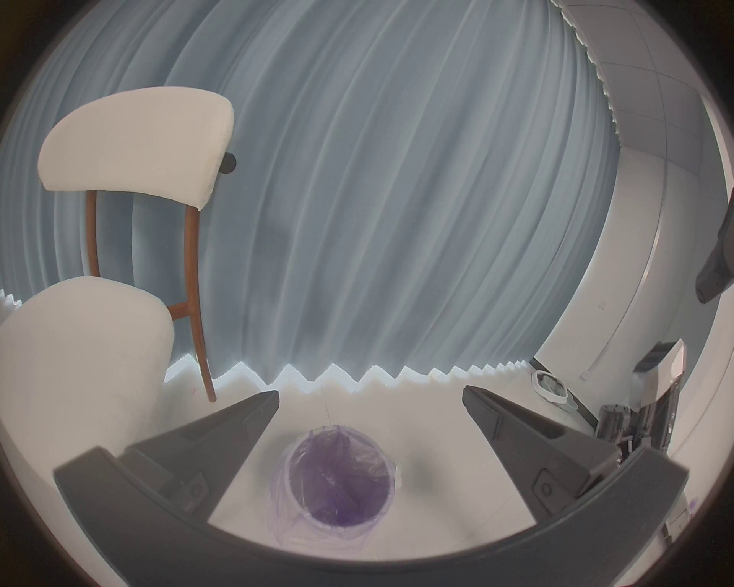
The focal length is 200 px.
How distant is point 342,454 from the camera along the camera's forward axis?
1.193 ft

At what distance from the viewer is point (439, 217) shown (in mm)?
555

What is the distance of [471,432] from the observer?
30.52 inches

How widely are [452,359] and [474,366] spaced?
40.7 centimetres

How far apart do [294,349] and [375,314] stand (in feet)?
1.119

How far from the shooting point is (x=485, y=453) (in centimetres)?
67.2

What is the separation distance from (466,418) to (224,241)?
4.038 ft

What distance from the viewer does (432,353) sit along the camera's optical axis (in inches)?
38.08

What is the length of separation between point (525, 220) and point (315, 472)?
1.113 m

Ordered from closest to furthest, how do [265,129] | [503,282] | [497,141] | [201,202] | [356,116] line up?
[201,202] → [265,129] → [356,116] → [497,141] → [503,282]

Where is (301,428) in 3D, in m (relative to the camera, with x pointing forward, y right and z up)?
(0.571, -0.224, -0.453)

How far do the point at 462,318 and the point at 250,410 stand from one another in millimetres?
952

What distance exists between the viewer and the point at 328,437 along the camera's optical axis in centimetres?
37.9

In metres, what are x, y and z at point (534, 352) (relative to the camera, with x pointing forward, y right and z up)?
(1.610, 1.699, -0.597)

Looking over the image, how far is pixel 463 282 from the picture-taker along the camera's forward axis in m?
0.792

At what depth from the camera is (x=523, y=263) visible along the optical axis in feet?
2.734

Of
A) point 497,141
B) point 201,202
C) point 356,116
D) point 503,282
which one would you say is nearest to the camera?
point 201,202

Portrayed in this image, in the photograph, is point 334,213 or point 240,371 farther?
point 240,371

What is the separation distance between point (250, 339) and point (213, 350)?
0.133 m

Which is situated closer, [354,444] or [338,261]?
[354,444]

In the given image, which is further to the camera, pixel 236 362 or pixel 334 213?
pixel 236 362

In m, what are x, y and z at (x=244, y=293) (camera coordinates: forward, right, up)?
(0.558, -0.387, 0.004)

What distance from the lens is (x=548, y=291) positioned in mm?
1095
